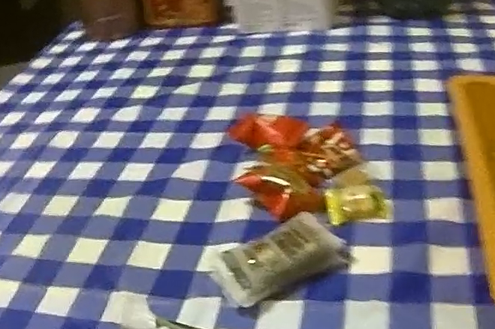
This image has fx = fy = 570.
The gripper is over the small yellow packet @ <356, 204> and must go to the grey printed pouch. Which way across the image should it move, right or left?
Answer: Left.
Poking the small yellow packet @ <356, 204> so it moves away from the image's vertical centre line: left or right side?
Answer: Left.
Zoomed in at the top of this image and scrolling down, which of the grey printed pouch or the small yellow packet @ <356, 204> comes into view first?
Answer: The small yellow packet.
